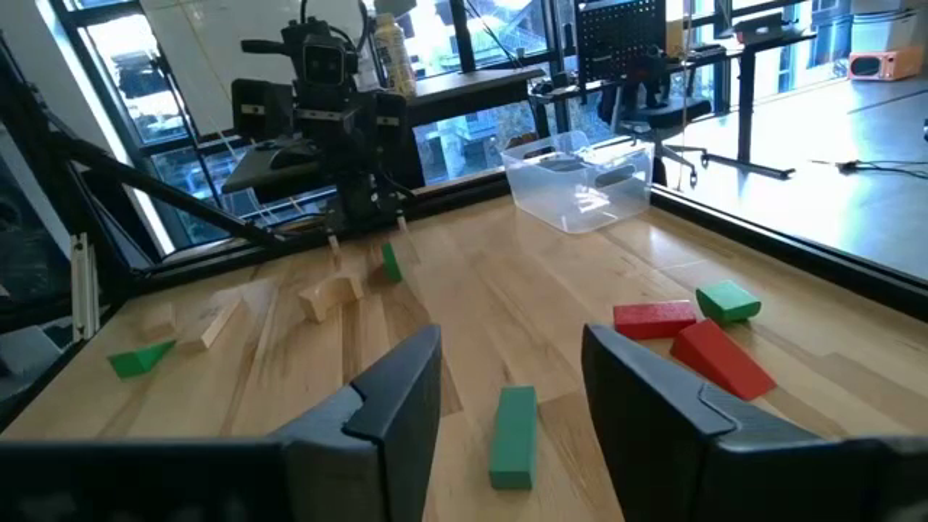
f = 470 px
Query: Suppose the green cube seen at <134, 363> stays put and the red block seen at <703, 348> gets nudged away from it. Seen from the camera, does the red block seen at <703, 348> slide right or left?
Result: right
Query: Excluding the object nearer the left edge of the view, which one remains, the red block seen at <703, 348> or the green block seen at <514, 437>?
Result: the red block
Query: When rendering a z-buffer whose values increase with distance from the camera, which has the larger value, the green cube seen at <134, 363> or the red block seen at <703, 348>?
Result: the green cube
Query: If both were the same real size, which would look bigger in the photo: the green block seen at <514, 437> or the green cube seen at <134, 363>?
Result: the green block
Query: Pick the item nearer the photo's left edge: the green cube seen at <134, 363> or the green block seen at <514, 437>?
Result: the green cube
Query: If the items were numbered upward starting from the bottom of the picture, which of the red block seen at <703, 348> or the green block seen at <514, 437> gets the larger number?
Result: the red block
